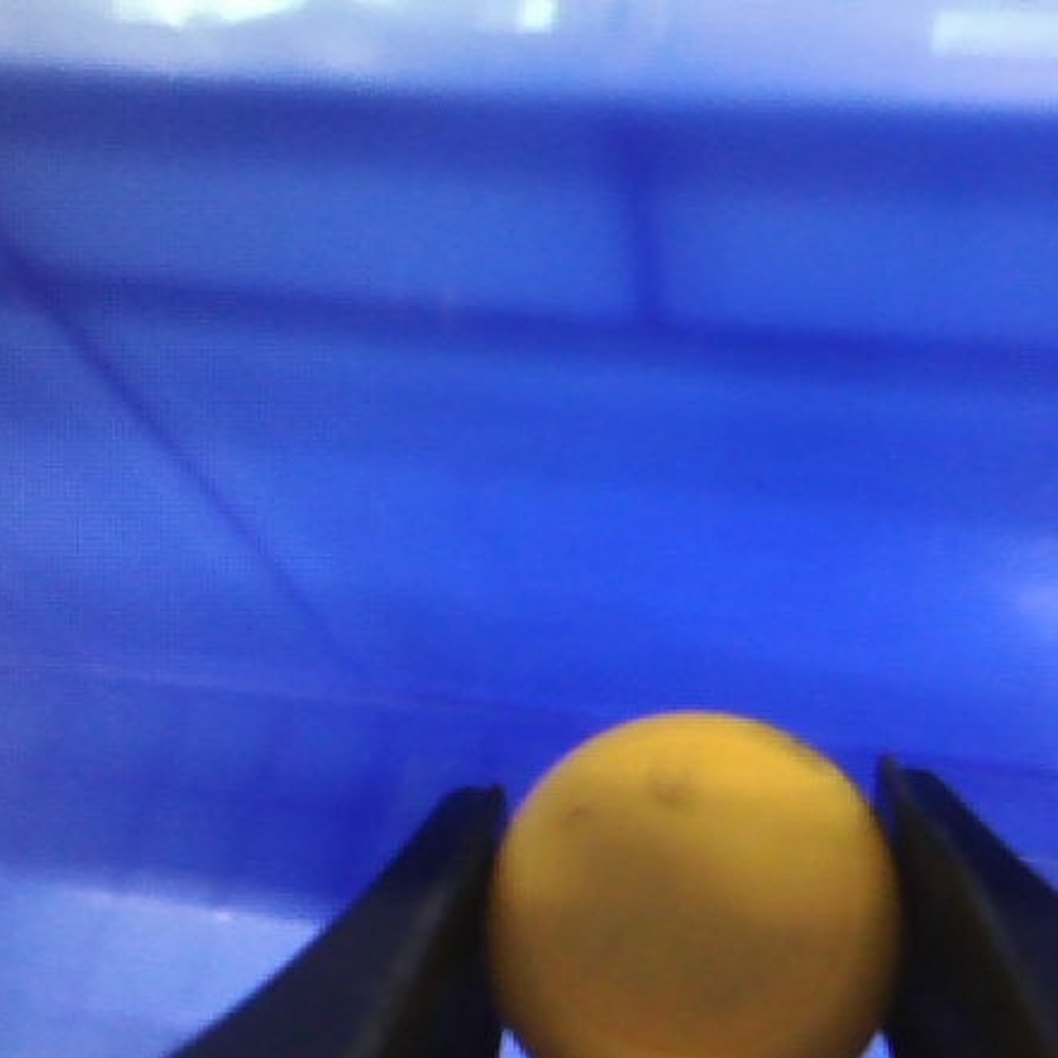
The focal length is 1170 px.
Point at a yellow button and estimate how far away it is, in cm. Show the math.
Location: (693, 894)
Endpoints: (490, 927), (896, 927)
Span in the image = 896 - 490 = 406 px
Real span ≈ 3.4 cm
Depth = focal length * real span / span in the image = 1170 * 3.4 / 406 = 9.8 cm
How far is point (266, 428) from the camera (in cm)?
14.7
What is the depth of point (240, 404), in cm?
14.3
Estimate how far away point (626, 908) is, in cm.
9.5
